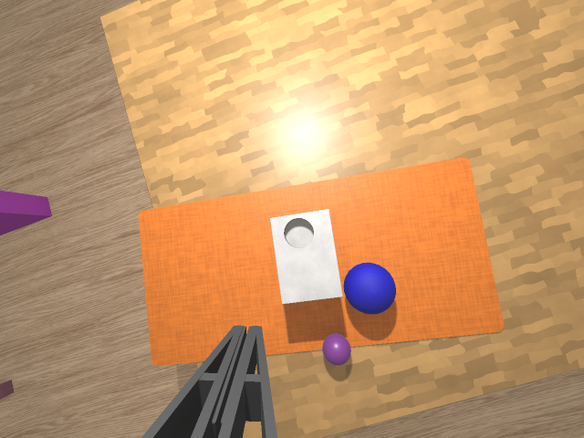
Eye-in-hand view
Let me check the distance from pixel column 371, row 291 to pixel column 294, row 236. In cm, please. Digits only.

11.7

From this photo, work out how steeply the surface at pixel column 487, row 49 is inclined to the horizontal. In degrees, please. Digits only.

0

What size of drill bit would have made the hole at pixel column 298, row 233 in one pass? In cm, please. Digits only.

3.7

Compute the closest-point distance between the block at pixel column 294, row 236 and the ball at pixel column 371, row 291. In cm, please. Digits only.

0.6

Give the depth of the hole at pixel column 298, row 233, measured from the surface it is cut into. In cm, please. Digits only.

1.3

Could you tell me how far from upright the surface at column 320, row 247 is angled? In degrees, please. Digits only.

90

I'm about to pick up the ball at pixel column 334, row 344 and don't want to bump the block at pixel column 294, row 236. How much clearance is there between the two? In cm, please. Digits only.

6.5

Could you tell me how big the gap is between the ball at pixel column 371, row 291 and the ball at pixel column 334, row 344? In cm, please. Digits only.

4.6

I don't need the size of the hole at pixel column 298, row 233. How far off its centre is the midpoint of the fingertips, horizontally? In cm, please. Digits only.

3.6

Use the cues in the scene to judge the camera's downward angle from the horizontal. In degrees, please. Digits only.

83

